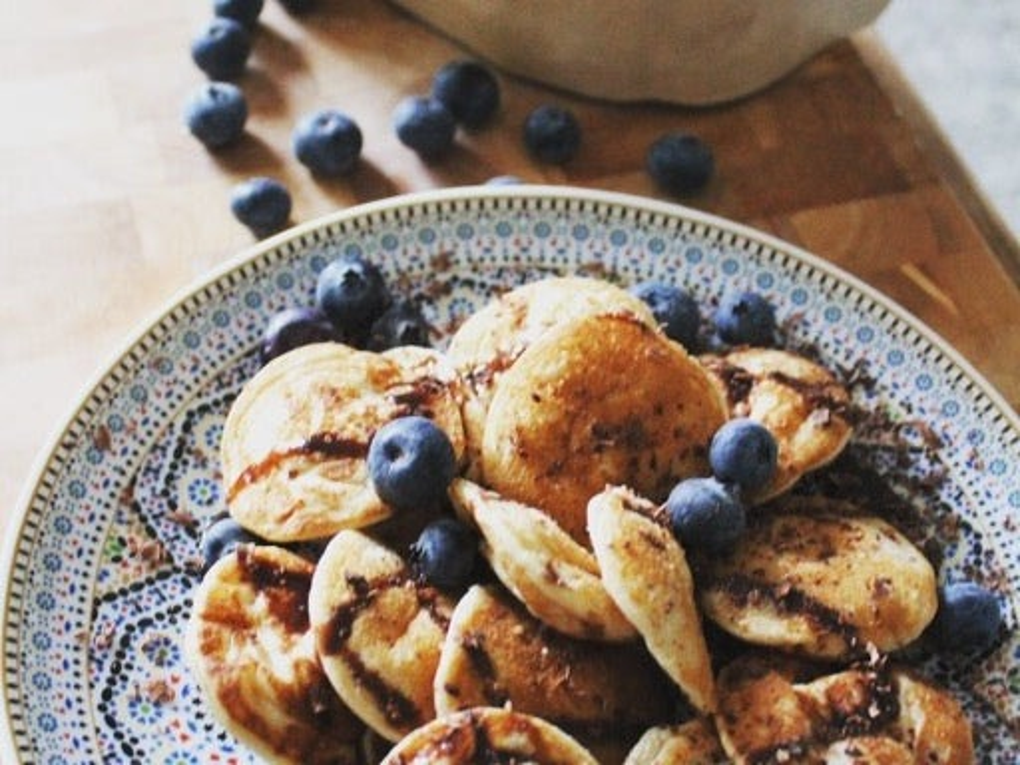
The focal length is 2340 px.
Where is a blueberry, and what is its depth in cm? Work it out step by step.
Position in the image: (411, 463)
Endpoints: (405, 417), (417, 509)
Size in the image = √((417 − 405)² + (509 − 417)²) = 93 px
Physical size ≈ 1.6 cm
Depth = focal length × physical size ÷ size in the image = 2340 × 1.6 ÷ 93 = 40.3 cm
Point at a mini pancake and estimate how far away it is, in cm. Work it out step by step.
Position in the image: (598, 417)
Endpoints: (483, 459), (708, 379)
Size in the image = √((708 − 483)² + (459 − 379)²) = 239 px
Physical size ≈ 4.2 cm
Depth = focal length × physical size ÷ size in the image = 2340 × 4.2 ÷ 239 = 41.1 cm
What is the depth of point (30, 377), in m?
0.467
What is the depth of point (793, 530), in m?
0.413
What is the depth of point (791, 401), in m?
0.426
